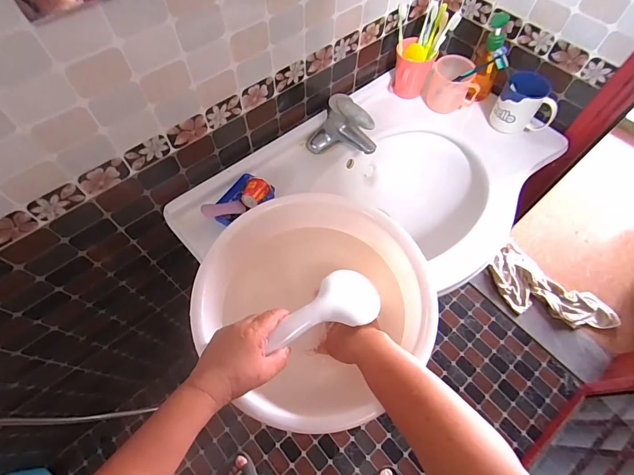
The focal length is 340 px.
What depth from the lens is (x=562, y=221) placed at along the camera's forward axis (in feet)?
5.147

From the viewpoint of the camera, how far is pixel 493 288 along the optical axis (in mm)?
1384

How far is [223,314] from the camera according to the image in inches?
21.30

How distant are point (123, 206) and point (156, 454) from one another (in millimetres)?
432

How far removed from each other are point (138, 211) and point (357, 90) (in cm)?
55.8

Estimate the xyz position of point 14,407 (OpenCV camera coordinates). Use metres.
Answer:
(-0.697, 0.392, 0.793)

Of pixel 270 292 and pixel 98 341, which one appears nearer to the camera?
pixel 270 292

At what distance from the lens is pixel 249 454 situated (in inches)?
44.42

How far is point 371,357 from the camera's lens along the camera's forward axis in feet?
1.378

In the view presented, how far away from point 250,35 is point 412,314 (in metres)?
0.499

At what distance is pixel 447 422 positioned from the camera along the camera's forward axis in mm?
327

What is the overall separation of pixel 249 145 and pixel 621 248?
1699mm

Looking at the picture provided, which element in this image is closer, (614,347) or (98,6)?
(98,6)

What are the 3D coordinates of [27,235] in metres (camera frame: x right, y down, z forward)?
(-0.440, -0.003, 0.524)

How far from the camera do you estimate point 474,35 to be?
821 millimetres

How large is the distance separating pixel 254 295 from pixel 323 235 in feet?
0.500

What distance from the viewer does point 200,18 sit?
0.474 metres

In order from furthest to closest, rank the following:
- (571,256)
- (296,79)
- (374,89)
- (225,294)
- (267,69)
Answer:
(571,256) > (374,89) > (296,79) > (267,69) > (225,294)

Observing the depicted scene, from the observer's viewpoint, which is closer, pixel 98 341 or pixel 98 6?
pixel 98 6

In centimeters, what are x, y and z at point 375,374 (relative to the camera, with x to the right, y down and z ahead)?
(7.0, 16.2, 40.6)

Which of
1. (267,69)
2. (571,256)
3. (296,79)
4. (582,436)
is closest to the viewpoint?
(267,69)

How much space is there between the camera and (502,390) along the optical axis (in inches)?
47.92

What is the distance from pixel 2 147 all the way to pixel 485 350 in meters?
1.423
